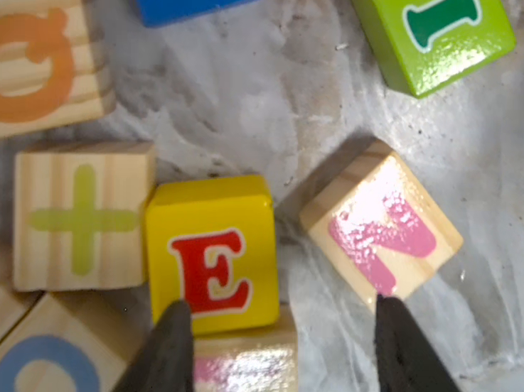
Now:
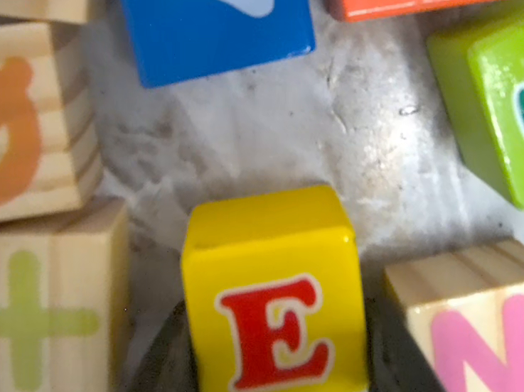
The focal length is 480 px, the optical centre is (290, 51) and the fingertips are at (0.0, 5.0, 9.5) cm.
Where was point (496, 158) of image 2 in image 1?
[398, 62]
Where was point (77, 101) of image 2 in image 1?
[98, 44]
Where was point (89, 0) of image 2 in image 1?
out of view
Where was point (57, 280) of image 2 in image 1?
[109, 188]
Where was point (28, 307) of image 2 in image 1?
[86, 208]
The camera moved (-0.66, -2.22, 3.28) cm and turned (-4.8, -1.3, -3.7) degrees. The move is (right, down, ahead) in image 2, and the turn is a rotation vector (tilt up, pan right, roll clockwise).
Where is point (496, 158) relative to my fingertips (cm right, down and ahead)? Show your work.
Match in image 1: (398, 62)
Lens distortion: small
Without the rotation = (398, 62) rotated by (4.8, 1.3, 3.7) degrees = (410, 29)
Parallax in y = 29 − 158 = -129 px
Pixels from centre = 29 − 51 = -22 px
Depth = (focal length × move down − pixels from centre × move ahead) ÷ parallax = (480 × (-2.22) − (-22) × 3.28) ÷ (-129) = (-1065.6 − (-72.16)) ÷ (-129) = -993.44 ÷ (-129) = 7.7 cm
Right of the camera = (x − centre x) × depth ÷ focal length = (496 − 290) × 7.7 ÷ 480 = 3.3 cm
Down from the camera = (y − centre y) × depth ÷ focal length = (158 − 51) × 7.7 ÷ 480 = 1.7 cm
Offset = (right, down, depth) − fingertips = (3.3, 1.7, 7.7) − (0.0, 5.0, 9.5) = (3.3, -3.3, -1.8) cm
Is that point where the fingertips would close? no
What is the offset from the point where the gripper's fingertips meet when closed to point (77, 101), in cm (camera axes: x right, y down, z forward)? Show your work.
Match in image 1: (98, 44)
Lens distortion: small
Without the rotation = (98, 44) rotated by (4.8, 1.3, 3.7) degrees = (112, -8)
Parallax in y = -8 − 101 = -109 px
Pixels from centre = -8 − 51 = -59 px
Depth = (focal length × move down − pixels from centre × move ahead) ÷ parallax = (480 × (-2.22) − (-59) × 3.28) ÷ (-109) = (-1065.6 − (-193.52)) ÷ (-109) = -872.08 ÷ (-109) = 8.0 cm
Right of the camera = (x − centre x) × depth ÷ focal length = (77 − 290) × 8.0 ÷ 480 = -3.5 cm
Down from the camera = (y − centre y) × depth ÷ focal length = (101 − 51) × 8.0 ÷ 480 = 0.8 cm
Offset = (right, down, depth) − fingertips = (-3.5, 0.8, 8.0) − (0.0, 5.0, 9.5) = (-3.5, -4.2, -1.5) cm
Is that point where the fingertips would close? no
